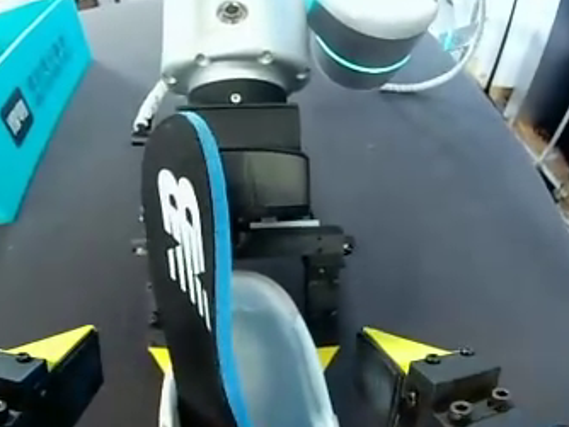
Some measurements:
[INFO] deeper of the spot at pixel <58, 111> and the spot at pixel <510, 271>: The spot at pixel <58, 111>.
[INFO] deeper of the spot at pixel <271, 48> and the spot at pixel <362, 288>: The spot at pixel <362, 288>.
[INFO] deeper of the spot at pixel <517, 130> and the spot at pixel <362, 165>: The spot at pixel <517, 130>.
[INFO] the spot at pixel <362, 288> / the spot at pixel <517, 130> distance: 73.4 inches.
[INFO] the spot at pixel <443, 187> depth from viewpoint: 14.6 inches.
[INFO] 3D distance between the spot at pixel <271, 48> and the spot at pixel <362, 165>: 8.9 inches.
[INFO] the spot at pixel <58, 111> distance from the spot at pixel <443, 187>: 19.9 inches.
